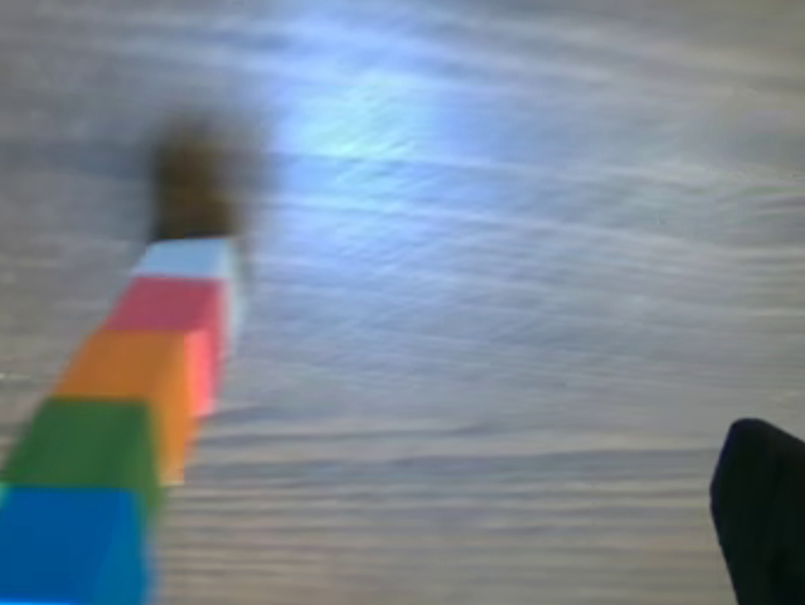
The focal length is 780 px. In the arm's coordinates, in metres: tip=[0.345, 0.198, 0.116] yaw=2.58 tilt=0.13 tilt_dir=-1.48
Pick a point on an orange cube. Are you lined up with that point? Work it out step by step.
Orange cube: at (127, 367)
Going straight down, the gripper lands at: (378, 145)
Error right in the picture ≈ -0.052 m
Error up in the picture ≈ -0.035 m
Picture right, in the arm's axes = (cos(yaw), sin(yaw)) = (cos(2.58), sin(2.58)) = (-0.846, 0.533)
Picture up, in the arm's axes = (-sin(yaw), cos(yaw)) = (-0.533, -0.846)
Move = error right × picture right + error up × picture up = -0.052 × (-0.846, 0.533) + (-0.035) × (-0.533, -0.846) = (0.063, 0.002) m
Target = tip + move = (0.345, 0.198) + (0.063, 0.002) = (0.408, 0.200) m
Distance to move = √(0.063² + 0.002²) = 0.063 m
Lined up (within 0.02 m)? 0.063 ≥ 0.02, so no
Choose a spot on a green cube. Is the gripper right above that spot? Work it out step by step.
Green cube: at (84, 448)
Going straight down, the gripper lands at: (378, 145)
Error right in the picture ≈ -0.053 m
Error up in the picture ≈ -0.038 m
Picture right, in the arm's axes = (cos(yaw), sin(yaw)) = (cos(2.58), sin(2.58)) = (-0.846, 0.533)
Picture up, in the arm's axes = (-sin(yaw), cos(yaw)) = (-0.533, -0.846)
Move = error right × picture right + error up × picture up = -0.053 × (-0.846, 0.533) + (-0.038) × (-0.533, -0.846) = (0.065, 0.004) m
Target = tip + move = (0.345, 0.198) + (0.065, 0.004) = (0.410, 0.202) m
Distance to move = √(0.065² + 0.004²) = 0.065 m
Lined up (within 0.02 m)? 0.065 ≥ 0.02, so no
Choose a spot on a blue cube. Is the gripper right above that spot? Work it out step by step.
Blue cube: at (53, 582)
Going straight down, the gripper lands at: (378, 145)
Error right in the picture ≈ -0.047 m
Error up in the picture ≈ -0.039 m
Picture right, in the arm's axes = (cos(yaw), sin(yaw)) = (cos(2.58), sin(2.58)) = (-0.846, 0.533)
Picture up, in the arm's axes = (-sin(yaw), cos(yaw)) = (-0.533, -0.846)
Move = error right × picture right + error up × picture up = -0.047 × (-0.846, 0.533) + (-0.039) × (-0.533, -0.846) = (0.061, 0.008) m
Target = tip + move = (0.345, 0.198) + (0.061, 0.008) = (0.406, 0.206) m
Distance to move = √(0.061² + 0.008²) = 0.062 m
Lined up (within 0.02 m)? 0.062 ≥ 0.02, so no
